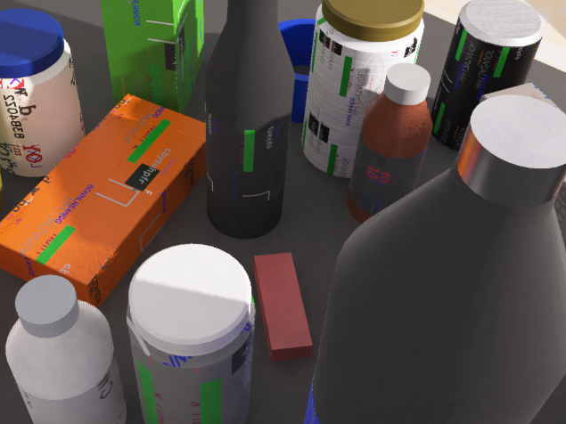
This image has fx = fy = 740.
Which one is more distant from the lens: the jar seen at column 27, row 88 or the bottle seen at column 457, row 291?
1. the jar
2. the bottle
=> 1.
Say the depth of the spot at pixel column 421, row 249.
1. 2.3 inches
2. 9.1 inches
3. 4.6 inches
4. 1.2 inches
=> 2.
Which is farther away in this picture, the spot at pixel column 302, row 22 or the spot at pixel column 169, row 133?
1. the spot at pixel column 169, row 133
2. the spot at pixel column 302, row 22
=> 2.
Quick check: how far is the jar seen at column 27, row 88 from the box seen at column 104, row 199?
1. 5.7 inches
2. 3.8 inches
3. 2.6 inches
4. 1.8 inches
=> 2.
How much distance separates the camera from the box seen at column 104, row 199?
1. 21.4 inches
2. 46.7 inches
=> 1.
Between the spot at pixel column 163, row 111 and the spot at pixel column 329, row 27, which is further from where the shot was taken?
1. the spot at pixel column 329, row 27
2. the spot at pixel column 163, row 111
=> 2.
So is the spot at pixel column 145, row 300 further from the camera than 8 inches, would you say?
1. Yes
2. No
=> 1.
